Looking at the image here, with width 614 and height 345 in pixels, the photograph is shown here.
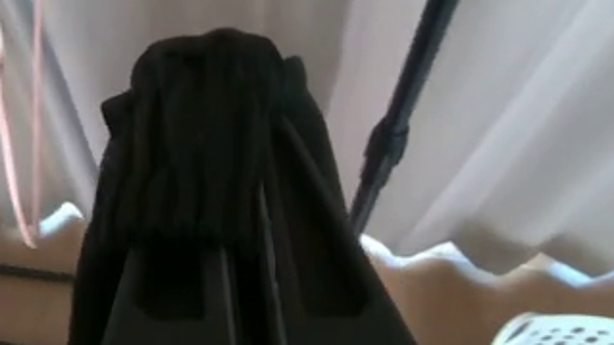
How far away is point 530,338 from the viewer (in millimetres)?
1069

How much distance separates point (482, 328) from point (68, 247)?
0.894m

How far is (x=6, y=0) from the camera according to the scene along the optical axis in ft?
2.318

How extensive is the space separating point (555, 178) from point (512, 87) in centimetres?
27.6

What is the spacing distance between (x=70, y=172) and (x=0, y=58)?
10.89 inches

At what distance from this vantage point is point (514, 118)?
2.977 feet

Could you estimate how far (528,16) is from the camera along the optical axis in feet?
2.453

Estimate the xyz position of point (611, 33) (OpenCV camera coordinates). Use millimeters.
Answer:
(341, -160, 791)

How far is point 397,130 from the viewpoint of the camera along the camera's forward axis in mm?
552

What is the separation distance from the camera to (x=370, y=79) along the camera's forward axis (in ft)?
2.740

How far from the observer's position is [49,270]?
4.278 ft

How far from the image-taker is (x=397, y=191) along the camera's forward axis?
118.8cm

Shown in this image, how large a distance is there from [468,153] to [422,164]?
102 millimetres

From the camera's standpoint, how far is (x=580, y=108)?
0.928m

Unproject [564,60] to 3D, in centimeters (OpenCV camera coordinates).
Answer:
(29.8, -13.3, 80.8)

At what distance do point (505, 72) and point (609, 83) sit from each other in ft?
0.455

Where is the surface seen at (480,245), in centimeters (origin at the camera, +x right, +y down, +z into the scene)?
(33.4, 14.5, 134.3)

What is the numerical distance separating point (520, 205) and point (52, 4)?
84.6 centimetres
